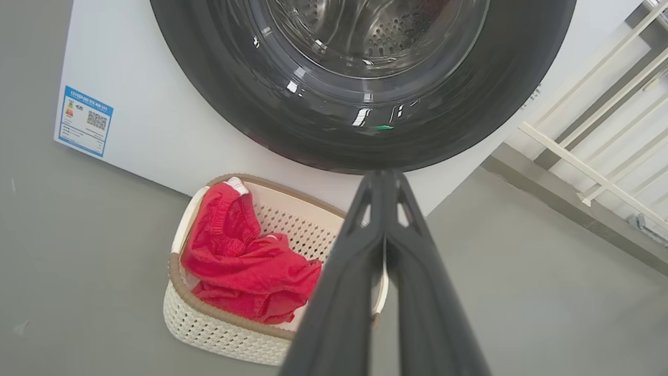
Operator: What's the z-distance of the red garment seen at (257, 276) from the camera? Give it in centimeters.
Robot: 44.4 cm.
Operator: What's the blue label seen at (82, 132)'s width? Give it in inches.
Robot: 3.0 in.
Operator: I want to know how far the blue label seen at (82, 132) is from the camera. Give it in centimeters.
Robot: 52.9 cm.
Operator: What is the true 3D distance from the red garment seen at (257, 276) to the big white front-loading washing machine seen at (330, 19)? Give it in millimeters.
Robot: 359 mm.
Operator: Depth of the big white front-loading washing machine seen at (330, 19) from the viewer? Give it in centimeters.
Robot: 49.0 cm.
